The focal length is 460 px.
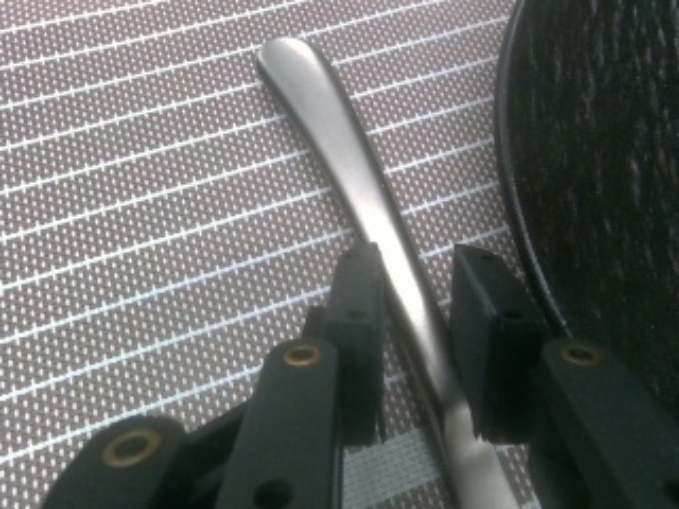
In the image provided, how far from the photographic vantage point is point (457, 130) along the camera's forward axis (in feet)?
0.417

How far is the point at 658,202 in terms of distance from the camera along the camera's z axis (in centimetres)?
10.6

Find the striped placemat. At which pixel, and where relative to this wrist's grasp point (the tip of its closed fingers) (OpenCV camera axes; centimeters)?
(81, 160), offset (-8.5, -3.2, 1.2)

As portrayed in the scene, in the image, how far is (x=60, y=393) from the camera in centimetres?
10.6

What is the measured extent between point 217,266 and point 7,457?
5.9 centimetres

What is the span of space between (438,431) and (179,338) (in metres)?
0.062

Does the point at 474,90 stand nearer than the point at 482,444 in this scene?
No

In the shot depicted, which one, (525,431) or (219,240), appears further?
(219,240)

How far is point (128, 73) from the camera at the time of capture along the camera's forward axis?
133 mm

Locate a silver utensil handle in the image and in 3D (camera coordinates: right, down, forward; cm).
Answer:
(346, 160), at (0.2, -2.2, 10.7)

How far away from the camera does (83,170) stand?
0.123 metres

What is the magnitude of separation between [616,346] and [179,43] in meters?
0.137

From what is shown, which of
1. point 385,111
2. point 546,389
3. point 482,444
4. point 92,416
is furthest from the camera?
point 385,111

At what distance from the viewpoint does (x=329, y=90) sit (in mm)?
115

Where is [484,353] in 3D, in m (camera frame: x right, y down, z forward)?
(0.023, 0.015, 0.070)

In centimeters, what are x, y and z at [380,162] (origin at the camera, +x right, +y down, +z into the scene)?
(1.1, -2.5, 12.4)

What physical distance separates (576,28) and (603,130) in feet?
0.092

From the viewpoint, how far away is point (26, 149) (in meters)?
0.125

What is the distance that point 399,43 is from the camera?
0.136 m
